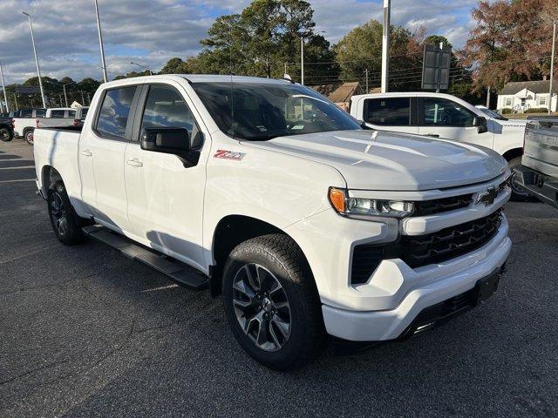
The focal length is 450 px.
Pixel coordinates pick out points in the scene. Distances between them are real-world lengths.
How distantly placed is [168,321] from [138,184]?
1.14 metres

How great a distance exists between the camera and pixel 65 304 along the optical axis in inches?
153

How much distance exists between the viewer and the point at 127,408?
8.34 feet

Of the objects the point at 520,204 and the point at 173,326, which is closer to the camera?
the point at 173,326

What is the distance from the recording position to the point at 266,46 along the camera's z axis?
2213 inches

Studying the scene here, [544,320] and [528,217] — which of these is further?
[528,217]

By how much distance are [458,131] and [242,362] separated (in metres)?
6.49

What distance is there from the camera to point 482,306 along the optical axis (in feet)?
12.0

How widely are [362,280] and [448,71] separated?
1121cm

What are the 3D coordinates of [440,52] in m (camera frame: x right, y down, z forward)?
(4.17, -4.03, 11.66)

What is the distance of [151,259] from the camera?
3.75m

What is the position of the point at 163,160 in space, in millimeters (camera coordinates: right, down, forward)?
(-870, -364, 3410)

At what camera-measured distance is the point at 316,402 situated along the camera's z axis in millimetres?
2570

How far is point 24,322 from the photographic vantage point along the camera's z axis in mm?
3580

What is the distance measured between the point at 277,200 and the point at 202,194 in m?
0.73

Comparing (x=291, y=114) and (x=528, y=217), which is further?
(x=528, y=217)

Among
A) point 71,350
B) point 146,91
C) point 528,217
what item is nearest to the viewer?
point 71,350

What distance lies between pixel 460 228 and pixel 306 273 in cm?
93

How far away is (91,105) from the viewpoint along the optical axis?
4.71 metres

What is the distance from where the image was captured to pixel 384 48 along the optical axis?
12484 millimetres

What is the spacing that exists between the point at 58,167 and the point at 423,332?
14.5 ft

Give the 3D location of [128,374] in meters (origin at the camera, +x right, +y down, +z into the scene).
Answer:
(-0.95, 1.05, 2.87)

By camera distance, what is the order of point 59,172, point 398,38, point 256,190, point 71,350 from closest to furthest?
point 256,190
point 71,350
point 59,172
point 398,38
